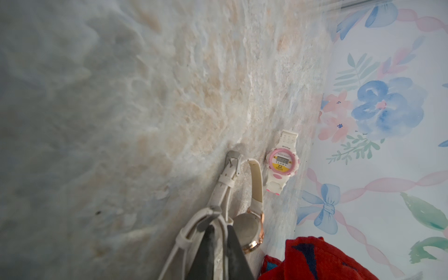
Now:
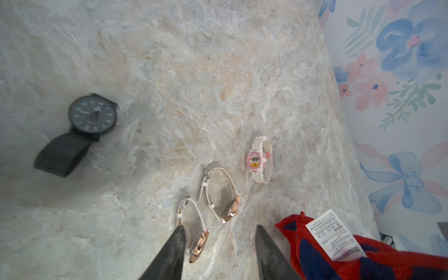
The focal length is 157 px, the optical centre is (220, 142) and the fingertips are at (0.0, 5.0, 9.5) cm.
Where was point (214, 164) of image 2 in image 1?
[240, 147]
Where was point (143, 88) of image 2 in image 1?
out of view
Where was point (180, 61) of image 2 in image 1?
out of view
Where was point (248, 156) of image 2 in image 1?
[273, 153]
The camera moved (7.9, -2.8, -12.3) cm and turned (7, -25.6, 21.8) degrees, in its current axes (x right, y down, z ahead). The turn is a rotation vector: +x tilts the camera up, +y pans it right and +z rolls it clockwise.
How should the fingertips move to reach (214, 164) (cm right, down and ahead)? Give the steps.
Match in image 1: (240, 147)
Lens distortion: small
With the camera's turn undone = (240, 147) rotated by (-7, 25.6, -21.8) degrees = (325, 144)
Shift in x = 325 − 214 = 111 px
Pixels from centre = 325 − 220 = 105 px
Depth = (focal length × move right − pixels from centre × move ahead) ÷ shift = (157 × 7.9 − 105 × (-12.3)) ÷ 111 = (1240.3 − (-1291.5)) ÷ 111 = 2531.8 ÷ 111 = 22.8 cm
Right of the camera ≈ -1.0 cm
Down from the camera ≈ 2.9 cm
Offset = (right, down, depth) − fingertips = (-1.0, 2.9, 22.8) − (0.0, 5.0, 9.5) = (-1.0, -2.1, 13.3) cm
Between the fingers? no
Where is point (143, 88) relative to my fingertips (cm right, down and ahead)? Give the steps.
Match in image 1: out of view, so can't triangulate
Estimated depth ≈ 20.0 cm
Right of the camera ≈ -9.8 cm
Down from the camera ≈ -6.5 cm
Offset = (right, down, depth) − fingertips = (-9.8, -6.5, 20.0) − (0.0, 5.0, 9.5) = (-9.8, -11.5, 10.5) cm
Between the fingers? no
